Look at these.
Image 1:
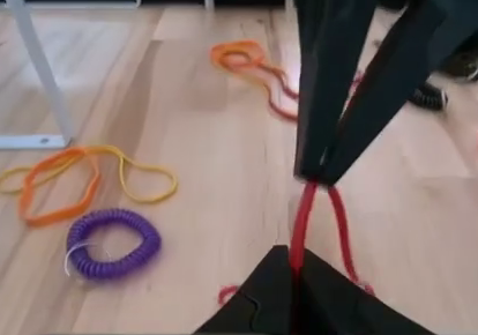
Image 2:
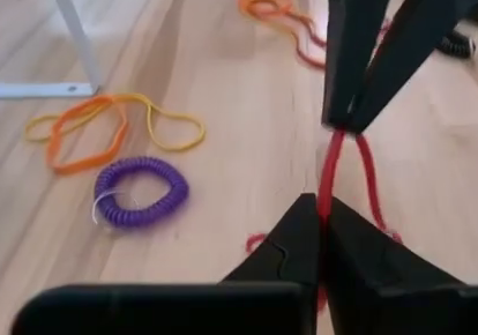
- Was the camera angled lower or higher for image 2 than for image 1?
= lower
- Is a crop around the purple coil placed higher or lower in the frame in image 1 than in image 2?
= lower
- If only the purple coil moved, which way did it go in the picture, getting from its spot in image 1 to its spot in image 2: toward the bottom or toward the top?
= toward the top
